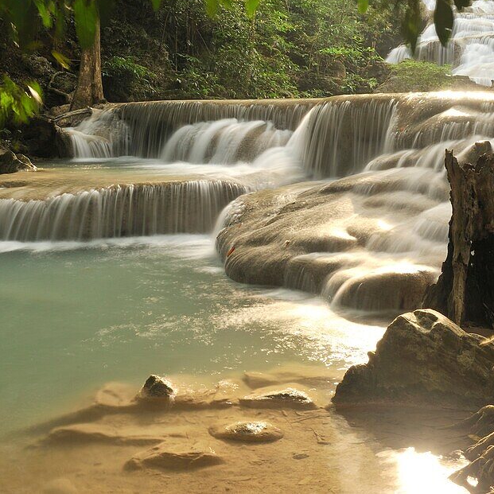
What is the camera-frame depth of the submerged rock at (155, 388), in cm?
407.8
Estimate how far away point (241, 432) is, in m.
3.484
